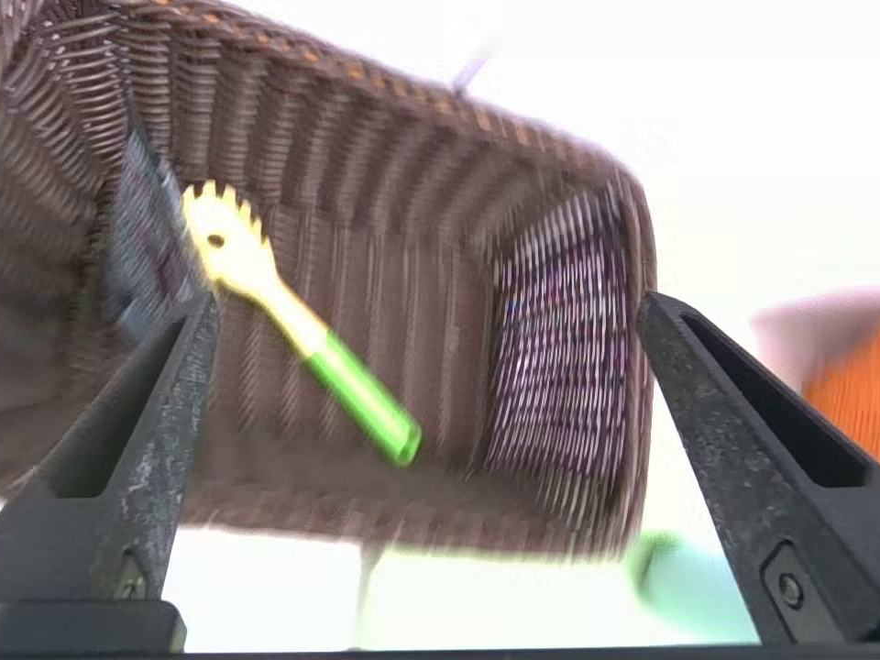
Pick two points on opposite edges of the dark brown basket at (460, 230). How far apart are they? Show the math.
Physical size ≈ 20.0 cm
Opposite edges: (237, 526), (310, 38)
Apparent size = √((310 - 237)² + (526 - 38)²) = 493 px
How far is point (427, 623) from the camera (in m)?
0.314
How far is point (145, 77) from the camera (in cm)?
26.1
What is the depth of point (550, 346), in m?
0.320
